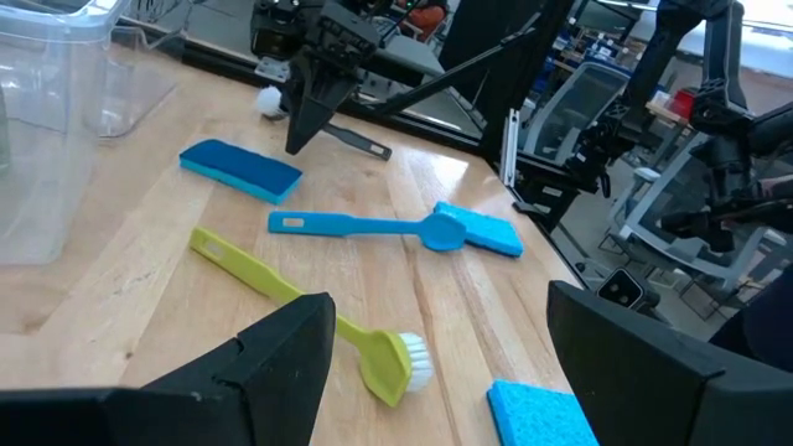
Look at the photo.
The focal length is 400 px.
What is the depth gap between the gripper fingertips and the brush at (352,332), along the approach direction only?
5.1 inches
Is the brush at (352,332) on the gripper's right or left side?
left
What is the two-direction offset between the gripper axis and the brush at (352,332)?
1.6 inches left; 4.0 inches down
